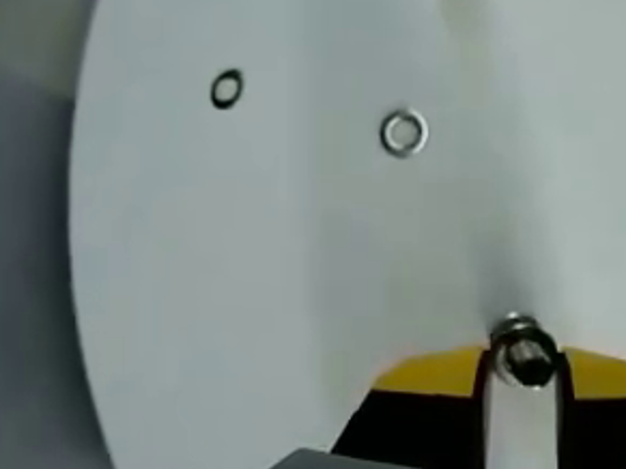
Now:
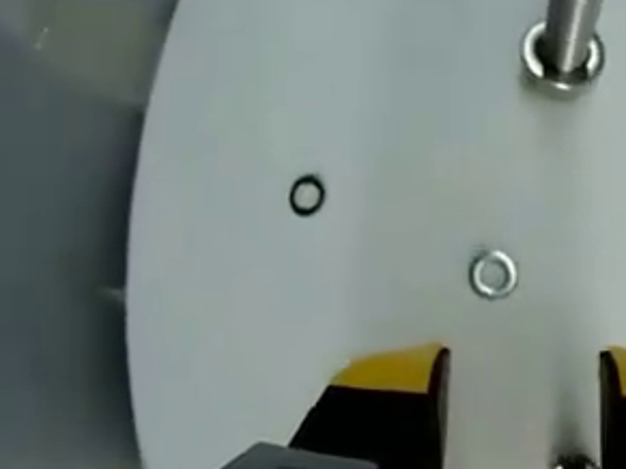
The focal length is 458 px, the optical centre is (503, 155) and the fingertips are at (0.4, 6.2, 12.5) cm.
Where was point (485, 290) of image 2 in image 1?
[395, 146]
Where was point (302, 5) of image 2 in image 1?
out of view
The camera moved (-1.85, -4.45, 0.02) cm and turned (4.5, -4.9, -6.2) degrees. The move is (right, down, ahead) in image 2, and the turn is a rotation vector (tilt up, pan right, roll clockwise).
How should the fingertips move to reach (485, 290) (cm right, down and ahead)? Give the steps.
Same point in image 1: (395, 146)
Lens distortion: small
Without the rotation = (395, 146) rotated by (-4.5, 4.9, 6.2) degrees = (435, 172)
Shift in y = 172 - 290 = -118 px
Pixels from centre = 172 - 155 = 17 px
Depth = (focal length * move down - pixels from centre * move ahead) / shift = (458 * (-4.45) - 17 * 0.02) / (-118) = (-2038.1 - 0.34) / (-118) = -2038.44 / (-118) = 17.3 cm
Right of the camera: about -0.7 cm
Down from the camera: about 5.3 cm
From the fingertips = (right, down, depth) - fingertips = (-0.7, 5.3, 17.3) - (0.4, 6.2, 12.5) = (-1.1, -0.9, 4.8) cm
Between the fingers? no
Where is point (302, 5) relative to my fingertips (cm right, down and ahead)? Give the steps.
Same point in image 1: out of view, so can't triangulate
Estimated depth: about 22.2 cm
Right of the camera: about -10.9 cm
Down from the camera: about -8.1 cm
From the fingertips = (right, down, depth) - fingertips = (-10.9, -8.1, 22.2) - (0.4, 6.2, 12.5) = (-11.3, -14.3, 9.7) cm
Between the fingers? no
